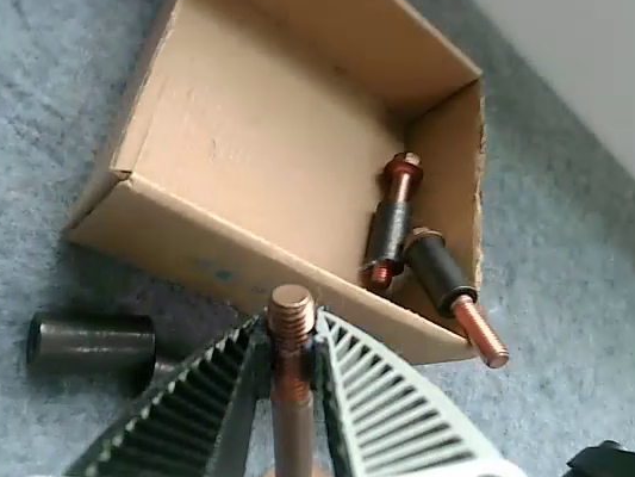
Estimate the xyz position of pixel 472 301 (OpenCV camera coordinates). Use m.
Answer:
(0.062, 0.025, 0.216)

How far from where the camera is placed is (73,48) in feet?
0.650

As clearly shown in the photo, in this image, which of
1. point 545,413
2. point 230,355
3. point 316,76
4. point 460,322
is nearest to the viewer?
point 230,355

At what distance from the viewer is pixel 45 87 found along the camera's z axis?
187 mm

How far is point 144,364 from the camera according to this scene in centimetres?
16.3

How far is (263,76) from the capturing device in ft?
0.813

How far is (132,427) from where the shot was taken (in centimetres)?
9.0

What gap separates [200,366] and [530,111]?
0.367 meters

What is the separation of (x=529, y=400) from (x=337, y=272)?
13.7cm

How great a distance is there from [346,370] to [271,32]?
198 mm

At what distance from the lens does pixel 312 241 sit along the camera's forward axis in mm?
235

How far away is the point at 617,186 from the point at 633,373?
0.167 m

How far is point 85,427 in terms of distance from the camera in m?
0.159

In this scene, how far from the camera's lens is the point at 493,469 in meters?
0.078

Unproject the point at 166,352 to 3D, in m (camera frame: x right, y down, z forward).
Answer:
(-0.051, 0.038, 0.179)

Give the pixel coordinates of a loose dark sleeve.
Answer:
[92, 341]

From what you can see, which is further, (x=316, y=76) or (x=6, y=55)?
(x=316, y=76)

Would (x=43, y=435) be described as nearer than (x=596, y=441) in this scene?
Yes

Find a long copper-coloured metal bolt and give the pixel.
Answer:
[291, 414]
